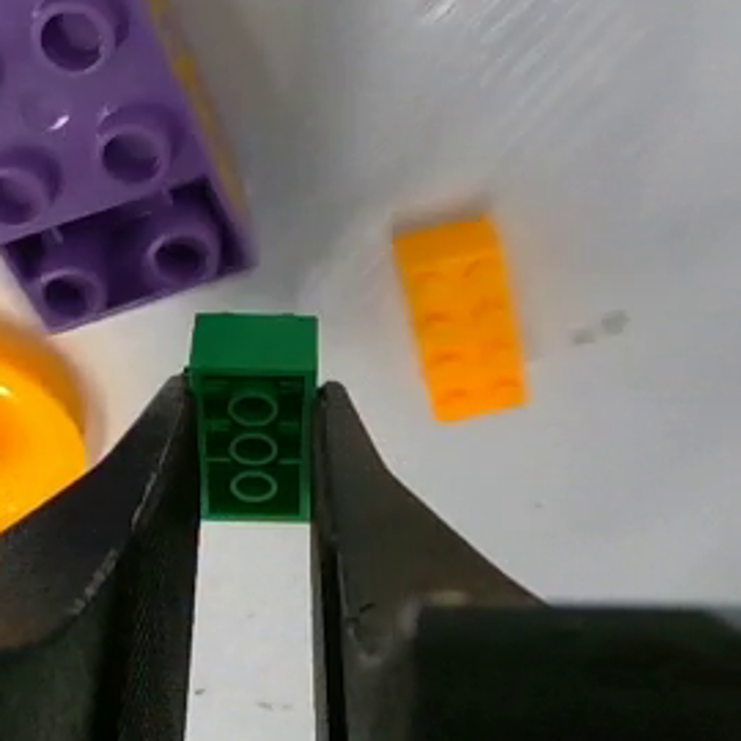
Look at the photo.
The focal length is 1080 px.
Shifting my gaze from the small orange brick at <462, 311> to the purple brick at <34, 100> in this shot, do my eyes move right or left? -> left
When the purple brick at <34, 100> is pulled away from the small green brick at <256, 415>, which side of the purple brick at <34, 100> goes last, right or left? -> right
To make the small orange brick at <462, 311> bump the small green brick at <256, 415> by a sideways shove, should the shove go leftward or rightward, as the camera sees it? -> leftward
